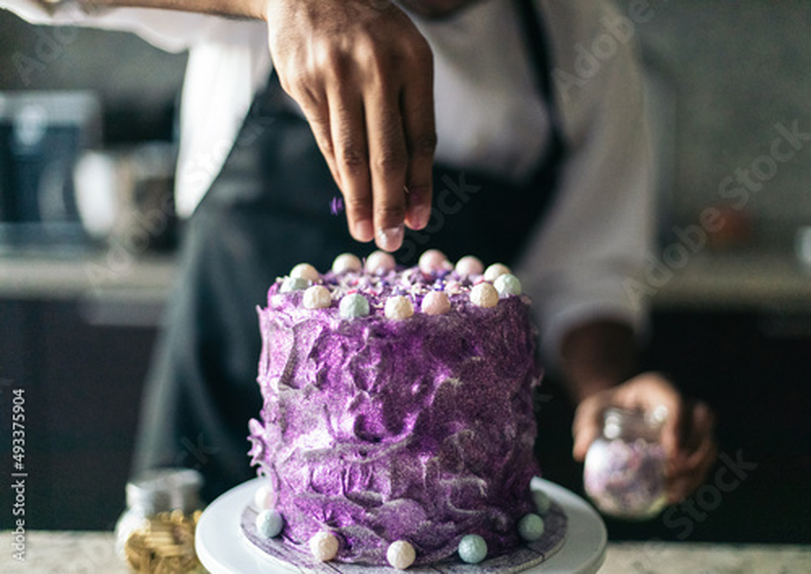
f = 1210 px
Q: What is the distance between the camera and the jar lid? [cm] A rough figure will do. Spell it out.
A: seventy-five centimetres
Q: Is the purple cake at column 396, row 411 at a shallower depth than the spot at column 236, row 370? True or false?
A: true
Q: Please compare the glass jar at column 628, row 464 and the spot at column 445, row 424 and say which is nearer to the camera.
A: the spot at column 445, row 424
